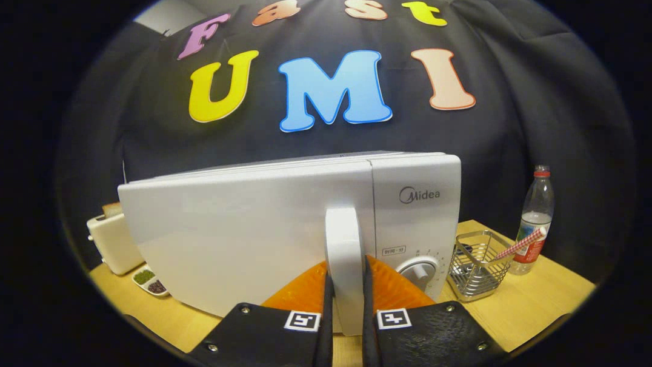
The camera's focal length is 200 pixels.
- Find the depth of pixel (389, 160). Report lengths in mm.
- roughly 121 mm
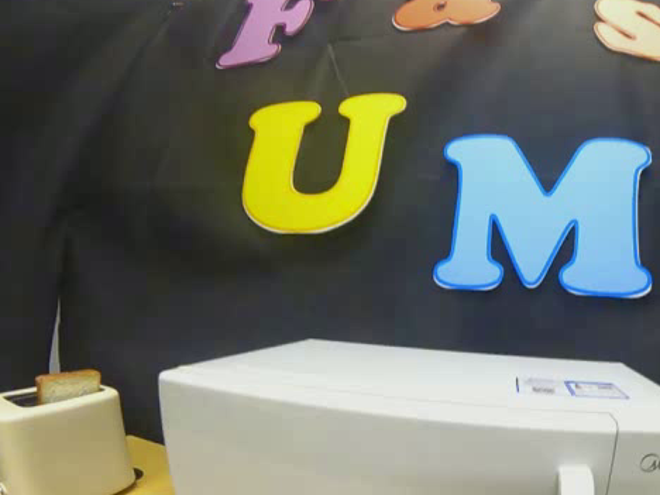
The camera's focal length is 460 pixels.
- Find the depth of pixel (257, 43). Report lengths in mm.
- roughly 1019 mm
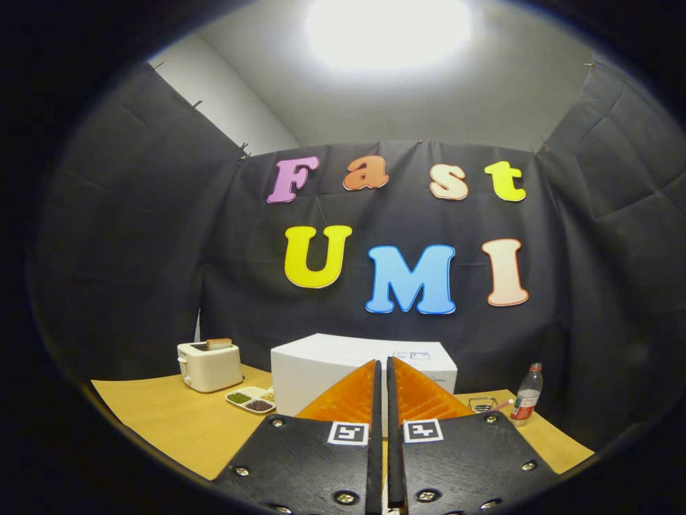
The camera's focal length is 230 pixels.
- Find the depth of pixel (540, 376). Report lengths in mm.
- roughly 315 mm
